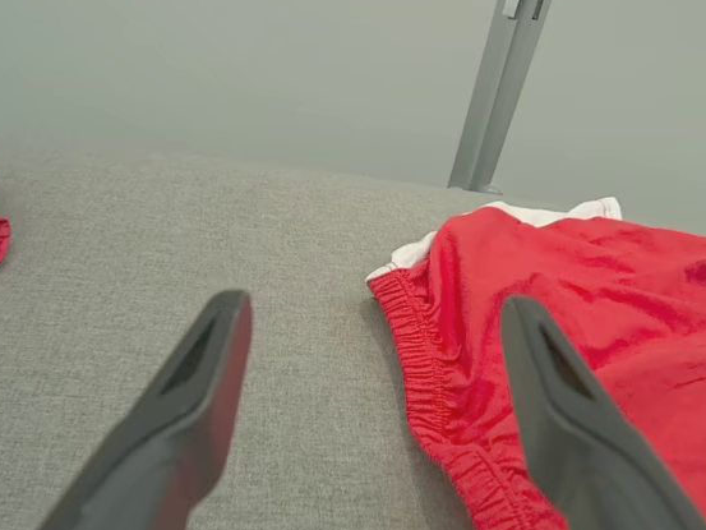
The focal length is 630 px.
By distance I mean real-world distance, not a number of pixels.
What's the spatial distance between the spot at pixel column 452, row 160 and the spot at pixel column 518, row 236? 0.438 meters
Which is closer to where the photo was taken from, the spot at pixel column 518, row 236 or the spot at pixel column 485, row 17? The spot at pixel column 518, row 236
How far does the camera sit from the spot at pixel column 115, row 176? 0.411 meters
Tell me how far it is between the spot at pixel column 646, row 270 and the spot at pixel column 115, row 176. 0.348 meters
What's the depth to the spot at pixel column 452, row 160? 0.810 meters
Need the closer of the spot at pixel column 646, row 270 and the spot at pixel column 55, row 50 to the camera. The spot at pixel column 646, row 270
